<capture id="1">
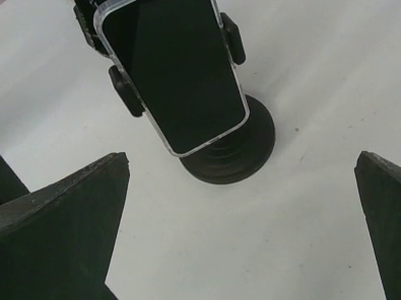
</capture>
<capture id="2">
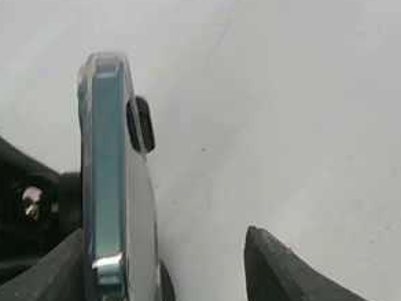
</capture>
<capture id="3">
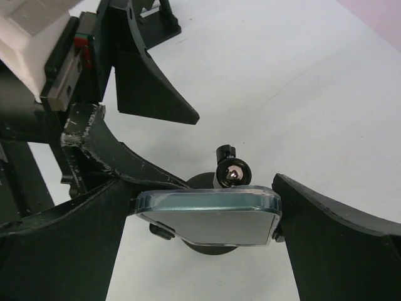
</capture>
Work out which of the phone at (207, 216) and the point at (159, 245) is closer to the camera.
the phone at (207, 216)
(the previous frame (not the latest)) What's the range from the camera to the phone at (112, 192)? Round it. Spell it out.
thirteen centimetres
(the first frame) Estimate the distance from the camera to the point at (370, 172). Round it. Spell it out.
thirteen centimetres
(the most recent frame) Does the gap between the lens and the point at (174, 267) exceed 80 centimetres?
no
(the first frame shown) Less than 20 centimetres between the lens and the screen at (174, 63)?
no
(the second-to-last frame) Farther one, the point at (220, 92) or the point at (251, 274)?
the point at (220, 92)
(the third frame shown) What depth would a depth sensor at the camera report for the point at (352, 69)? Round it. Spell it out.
forty-eight centimetres
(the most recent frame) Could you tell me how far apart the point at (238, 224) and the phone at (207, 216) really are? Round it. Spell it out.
two centimetres
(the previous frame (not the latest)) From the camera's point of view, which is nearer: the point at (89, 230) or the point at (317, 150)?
the point at (89, 230)
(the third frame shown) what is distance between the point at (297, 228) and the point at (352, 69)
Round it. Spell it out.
forty-nine centimetres
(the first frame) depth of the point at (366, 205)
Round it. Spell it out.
fourteen centimetres
